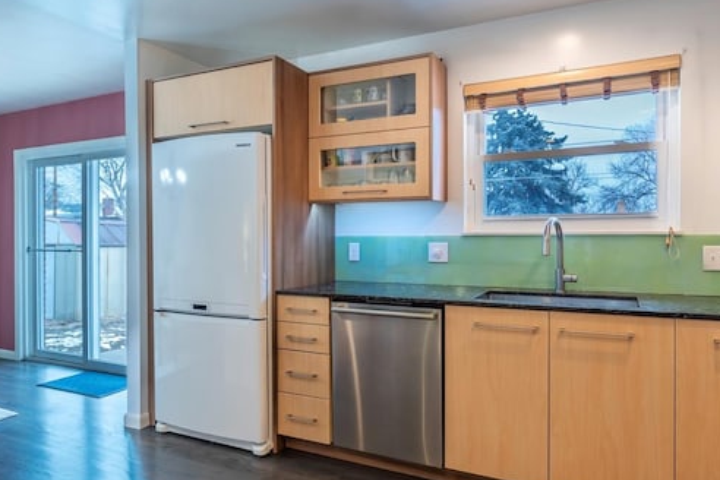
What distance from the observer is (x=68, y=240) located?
467 centimetres

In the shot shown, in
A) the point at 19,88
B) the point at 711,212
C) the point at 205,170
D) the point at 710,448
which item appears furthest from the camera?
the point at 19,88

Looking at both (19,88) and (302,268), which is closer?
(302,268)

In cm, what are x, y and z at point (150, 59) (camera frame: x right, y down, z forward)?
(-134, -116, 314)

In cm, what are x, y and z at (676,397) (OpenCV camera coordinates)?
(123, 61, 181)

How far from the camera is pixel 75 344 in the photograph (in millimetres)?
4663

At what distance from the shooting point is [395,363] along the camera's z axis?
2356mm

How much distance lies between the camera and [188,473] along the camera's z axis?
2459mm

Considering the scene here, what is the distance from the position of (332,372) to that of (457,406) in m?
0.68

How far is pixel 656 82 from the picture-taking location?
92.7 inches

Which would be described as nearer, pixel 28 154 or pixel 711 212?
pixel 711 212

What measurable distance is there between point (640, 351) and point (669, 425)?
29cm

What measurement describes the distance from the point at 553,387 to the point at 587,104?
1526 mm

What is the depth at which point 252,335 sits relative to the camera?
2.62m

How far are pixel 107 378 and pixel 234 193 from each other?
267 centimetres

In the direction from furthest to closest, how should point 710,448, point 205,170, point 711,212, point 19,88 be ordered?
point 19,88
point 205,170
point 711,212
point 710,448

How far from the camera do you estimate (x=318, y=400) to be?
2572mm

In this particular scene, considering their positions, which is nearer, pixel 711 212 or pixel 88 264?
pixel 711 212

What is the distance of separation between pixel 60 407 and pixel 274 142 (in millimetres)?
2554

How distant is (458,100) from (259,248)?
1.43 metres

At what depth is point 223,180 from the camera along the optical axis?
269cm

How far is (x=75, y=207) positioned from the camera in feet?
15.2

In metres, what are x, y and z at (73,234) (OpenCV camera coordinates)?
(-2.69, -0.05, 4.63)
